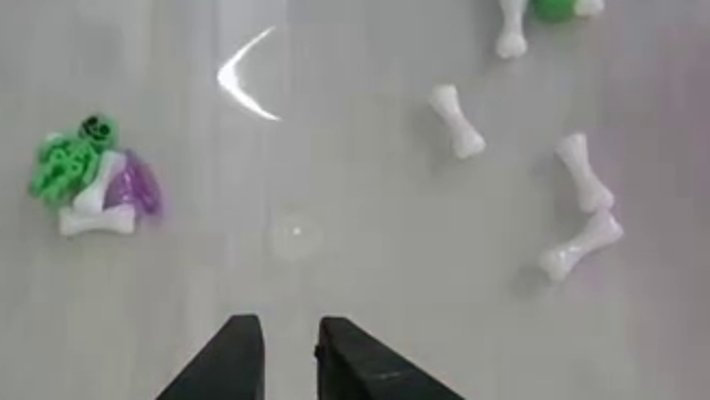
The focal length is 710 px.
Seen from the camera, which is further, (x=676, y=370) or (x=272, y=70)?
(x=272, y=70)

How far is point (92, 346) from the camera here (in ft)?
0.638

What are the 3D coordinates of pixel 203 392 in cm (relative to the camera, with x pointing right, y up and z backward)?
(-1.7, -2.1, -7.6)

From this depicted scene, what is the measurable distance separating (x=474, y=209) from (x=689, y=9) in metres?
0.097

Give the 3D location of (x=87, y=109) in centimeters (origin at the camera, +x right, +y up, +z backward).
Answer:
(-9.1, 3.1, -23.2)

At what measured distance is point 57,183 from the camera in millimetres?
206

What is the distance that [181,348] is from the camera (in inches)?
7.63

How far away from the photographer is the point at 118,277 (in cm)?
20.4

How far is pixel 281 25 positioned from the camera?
0.246m

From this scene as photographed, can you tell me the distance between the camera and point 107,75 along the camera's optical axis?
23.8cm

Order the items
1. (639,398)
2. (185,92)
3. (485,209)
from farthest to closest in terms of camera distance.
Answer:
(185,92) > (485,209) > (639,398)

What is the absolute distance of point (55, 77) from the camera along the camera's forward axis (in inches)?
9.40

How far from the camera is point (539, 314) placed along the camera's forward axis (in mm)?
198

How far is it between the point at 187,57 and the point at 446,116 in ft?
0.293

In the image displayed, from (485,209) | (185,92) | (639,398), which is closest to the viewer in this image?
(639,398)

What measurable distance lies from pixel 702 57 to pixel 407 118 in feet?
0.294

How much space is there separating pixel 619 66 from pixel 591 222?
56 mm

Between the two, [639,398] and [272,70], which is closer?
[639,398]

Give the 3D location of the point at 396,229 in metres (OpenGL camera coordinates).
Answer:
(0.011, -0.009, -0.210)

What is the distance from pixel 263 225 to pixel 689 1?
15.1 centimetres

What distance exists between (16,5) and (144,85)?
6.9 centimetres

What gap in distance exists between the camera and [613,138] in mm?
222
